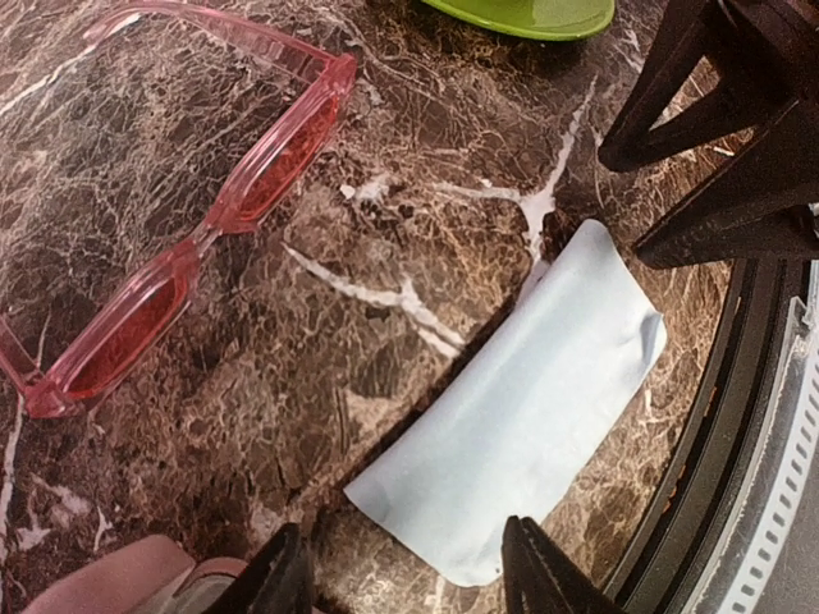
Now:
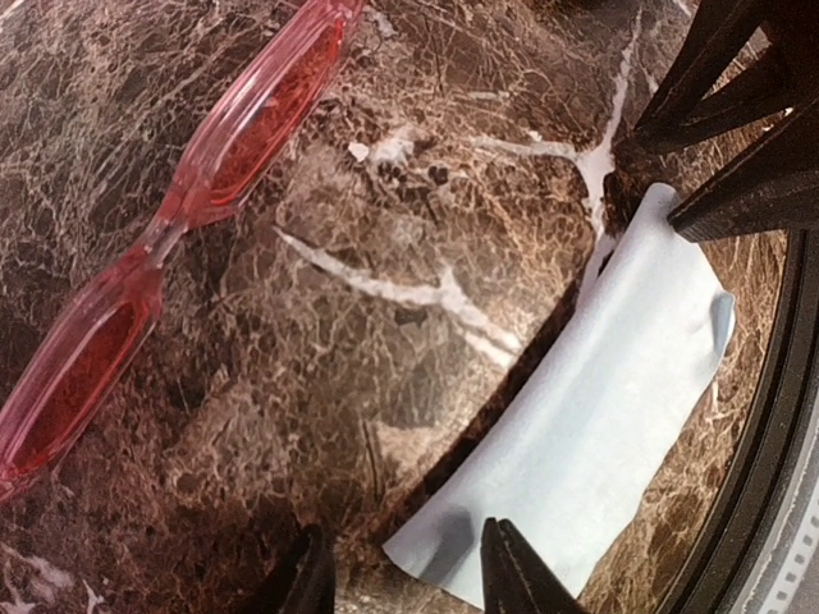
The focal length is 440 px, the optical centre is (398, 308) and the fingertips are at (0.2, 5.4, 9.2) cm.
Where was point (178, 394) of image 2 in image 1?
[199, 358]
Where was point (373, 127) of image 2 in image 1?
[359, 174]
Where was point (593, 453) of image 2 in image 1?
[524, 434]
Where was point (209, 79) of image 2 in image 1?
[241, 131]
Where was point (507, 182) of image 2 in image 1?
[460, 218]
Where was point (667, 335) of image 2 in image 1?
[596, 344]
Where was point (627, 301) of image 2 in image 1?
[557, 311]
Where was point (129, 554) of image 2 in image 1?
[142, 485]
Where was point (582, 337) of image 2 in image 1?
[513, 336]
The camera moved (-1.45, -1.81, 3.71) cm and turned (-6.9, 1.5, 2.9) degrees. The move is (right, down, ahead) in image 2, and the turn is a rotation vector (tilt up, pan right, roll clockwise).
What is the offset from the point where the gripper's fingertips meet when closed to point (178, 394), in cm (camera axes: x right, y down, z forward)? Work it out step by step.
Same point in image 1: (199, 358)
Lens distortion: significant, but it mostly cancels in the depth
Corrected for the turn = (199, 358) rotated by (6.9, -1.5, -2.9) degrees = (188, 315)
Shift in y = 315 − 394 = -79 px
Pixels from centre = 315 − 308 = 7 px
Depth = (focal length × move down − pixels from centre × move ahead) / shift = (440 × (-1.81) − 7 × 3.71) / (-79) = (-796.4 − 25.97) / (-79) = -822.37 / (-79) = 10.4 cm
Right of the camera ≈ -5.8 cm
Down from the camera ≈ 2.3 cm
Offset = (right, down, depth) − fingertips = (-5.8, 2.3, 10.4) − (0.2, 5.4, 9.2) = (-6.0, -3.1, 1.2) cm
If I closed now, would that point be between the fingertips? no
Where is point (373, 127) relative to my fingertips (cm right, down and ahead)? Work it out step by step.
Same point in image 1: (359, 174)
Lens distortion: small
Corrected for the turn = (359, 174) rotated by (6.9, -1.5, -2.9) degrees = (337, 116)
Shift in x = 337 − 373 = -36 px
Pixels from centre = 337 − 398 = -61 px
Depth = (focal length × move right − pixels from centre × move ahead) / shift = (440 × (-1.45) − (-61) × 3.71) / (-36) = (-638 − (-226.31)) / (-36) = -411.69 / (-36) = 11.4 cm
Right of the camera ≈ -0.7 cm
Down from the camera ≈ -5.0 cm
Offset = (right, down, depth) − fingertips = (-0.7, -5.0, 11.4) − (0.2, 5.4, 9.2) = (-0.9, -10.4, 2.2) cm
If I closed now, would that point be between the fingertips? no
